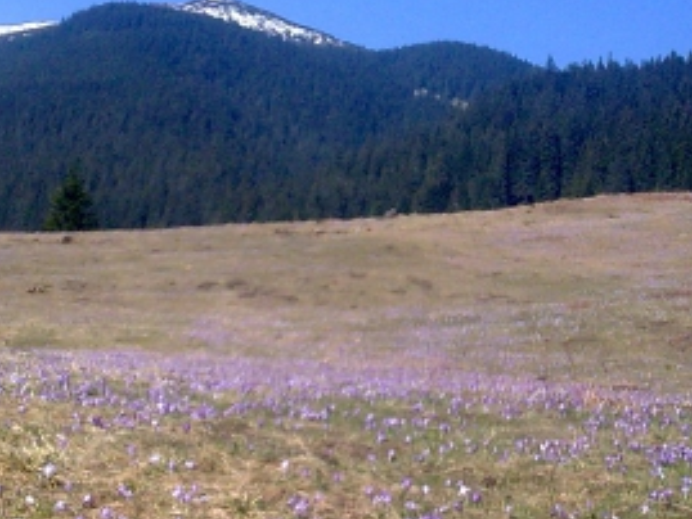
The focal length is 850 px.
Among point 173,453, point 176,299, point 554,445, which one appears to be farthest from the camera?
point 176,299

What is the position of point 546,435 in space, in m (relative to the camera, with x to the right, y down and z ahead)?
(2.68, 2.31, 11.62)

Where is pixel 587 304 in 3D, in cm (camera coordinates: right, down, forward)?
(999, 180, 3531)

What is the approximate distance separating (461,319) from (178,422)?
80.4 ft

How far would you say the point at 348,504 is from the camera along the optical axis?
8.07 metres

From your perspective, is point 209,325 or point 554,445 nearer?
point 554,445

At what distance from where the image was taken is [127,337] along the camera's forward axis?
27.6 meters

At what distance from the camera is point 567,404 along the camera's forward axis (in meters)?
14.1

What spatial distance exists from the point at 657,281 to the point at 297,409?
37.2 meters

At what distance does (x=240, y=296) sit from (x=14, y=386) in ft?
97.7

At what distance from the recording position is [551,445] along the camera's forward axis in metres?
10.7

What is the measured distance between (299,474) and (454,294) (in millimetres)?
34844

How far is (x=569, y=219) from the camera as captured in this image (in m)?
79.2

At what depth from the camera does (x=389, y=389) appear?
15.8 m

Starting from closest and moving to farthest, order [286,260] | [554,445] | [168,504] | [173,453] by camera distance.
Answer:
[168,504] → [173,453] → [554,445] → [286,260]

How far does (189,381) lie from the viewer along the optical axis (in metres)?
14.8

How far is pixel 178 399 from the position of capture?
40.2 ft

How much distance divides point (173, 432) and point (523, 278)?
39.3 metres

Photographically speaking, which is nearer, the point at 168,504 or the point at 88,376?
the point at 168,504

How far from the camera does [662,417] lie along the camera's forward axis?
42.8 feet

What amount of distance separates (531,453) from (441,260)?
142ft

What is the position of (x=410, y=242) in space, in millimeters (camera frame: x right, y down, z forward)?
(4514, -1248, 59471)

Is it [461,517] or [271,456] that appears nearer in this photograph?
[461,517]
